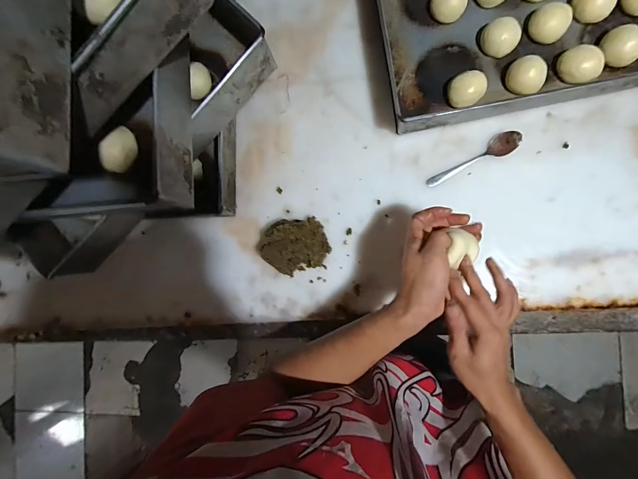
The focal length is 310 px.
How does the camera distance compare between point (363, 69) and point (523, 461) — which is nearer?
point (523, 461)

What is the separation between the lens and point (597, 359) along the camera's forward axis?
1.192 m

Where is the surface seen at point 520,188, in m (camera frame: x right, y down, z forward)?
(0.282, -0.072, 0.431)

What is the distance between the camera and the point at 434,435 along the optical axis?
0.329 meters

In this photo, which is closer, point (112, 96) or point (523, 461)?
point (112, 96)

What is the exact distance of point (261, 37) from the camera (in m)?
0.357

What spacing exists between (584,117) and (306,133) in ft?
1.287

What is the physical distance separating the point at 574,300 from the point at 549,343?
3.392 ft

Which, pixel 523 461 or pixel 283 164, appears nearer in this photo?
pixel 523 461

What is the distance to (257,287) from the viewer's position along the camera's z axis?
48.8cm

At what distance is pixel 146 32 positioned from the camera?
25.7 cm

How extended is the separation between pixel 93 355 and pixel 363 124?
1676 millimetres

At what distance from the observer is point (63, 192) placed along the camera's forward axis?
1.233 ft

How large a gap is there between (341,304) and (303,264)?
84 millimetres

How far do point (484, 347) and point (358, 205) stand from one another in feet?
0.809

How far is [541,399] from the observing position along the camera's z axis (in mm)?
1218

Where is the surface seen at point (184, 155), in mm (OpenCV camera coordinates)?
(-147, -91, 336)

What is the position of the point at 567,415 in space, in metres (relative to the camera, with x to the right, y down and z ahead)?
(0.968, 0.687, 1.201)

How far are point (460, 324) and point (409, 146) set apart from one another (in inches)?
10.28

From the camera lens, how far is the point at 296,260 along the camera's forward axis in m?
0.443

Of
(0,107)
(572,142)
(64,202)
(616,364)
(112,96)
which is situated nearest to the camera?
(0,107)

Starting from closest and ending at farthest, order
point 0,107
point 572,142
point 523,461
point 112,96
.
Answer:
point 0,107 → point 112,96 → point 523,461 → point 572,142

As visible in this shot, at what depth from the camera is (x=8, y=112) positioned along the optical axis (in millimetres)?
184
